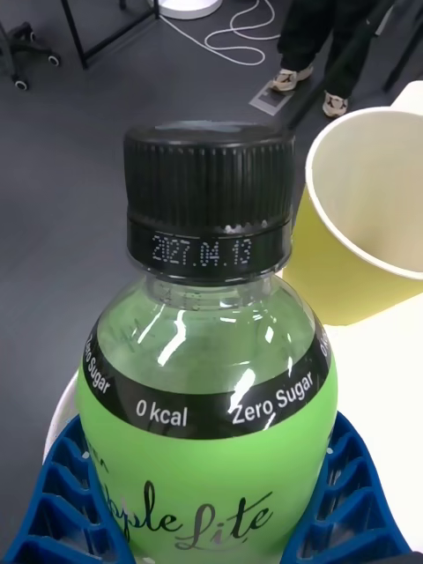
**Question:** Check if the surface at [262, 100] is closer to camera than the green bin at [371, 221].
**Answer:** no

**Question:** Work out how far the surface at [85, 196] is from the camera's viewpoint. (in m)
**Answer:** 1.533 meters

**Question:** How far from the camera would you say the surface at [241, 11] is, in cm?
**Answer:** 212.7 centimeters

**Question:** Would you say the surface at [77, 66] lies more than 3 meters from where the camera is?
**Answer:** no

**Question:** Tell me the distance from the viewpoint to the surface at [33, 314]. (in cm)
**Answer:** 131.6 centimeters

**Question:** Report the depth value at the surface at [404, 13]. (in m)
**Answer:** 2.156 meters

